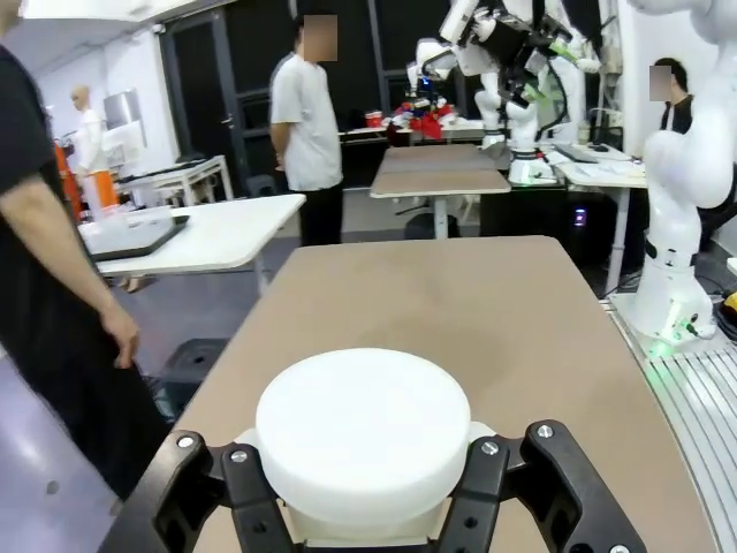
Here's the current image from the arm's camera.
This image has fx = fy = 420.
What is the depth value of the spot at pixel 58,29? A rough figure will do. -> 106 inches
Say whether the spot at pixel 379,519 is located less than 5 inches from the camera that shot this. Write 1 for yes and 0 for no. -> 1
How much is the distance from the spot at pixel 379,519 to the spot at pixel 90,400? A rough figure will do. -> 35 inches
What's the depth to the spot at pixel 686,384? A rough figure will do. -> 22 inches
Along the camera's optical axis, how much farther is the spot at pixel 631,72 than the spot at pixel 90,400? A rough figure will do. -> 98 inches
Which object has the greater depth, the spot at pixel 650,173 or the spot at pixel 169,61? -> the spot at pixel 169,61
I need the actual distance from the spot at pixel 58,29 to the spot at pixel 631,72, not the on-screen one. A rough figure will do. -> 226 inches
